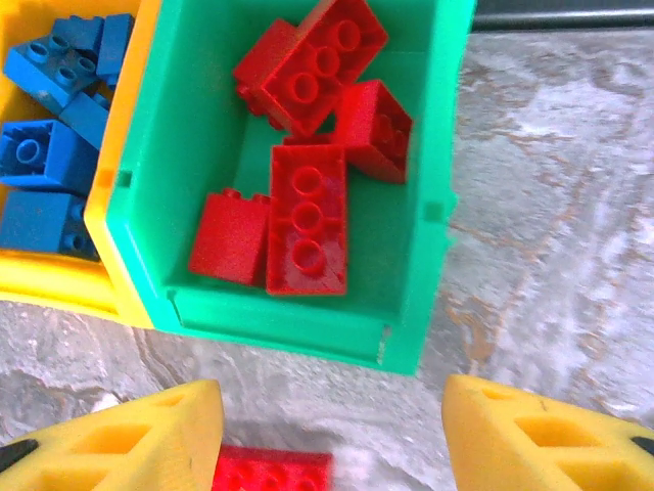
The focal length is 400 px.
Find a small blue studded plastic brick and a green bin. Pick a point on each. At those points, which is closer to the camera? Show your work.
Small blue studded plastic brick: pixel (44, 67), depth ~ 20.7 cm
Green bin: pixel (196, 143), depth ~ 18.2 cm
Depths: 18.2 < 20.7
Closer: green bin
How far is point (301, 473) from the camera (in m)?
0.172
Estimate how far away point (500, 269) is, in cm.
19.4
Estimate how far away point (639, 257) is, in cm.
18.3
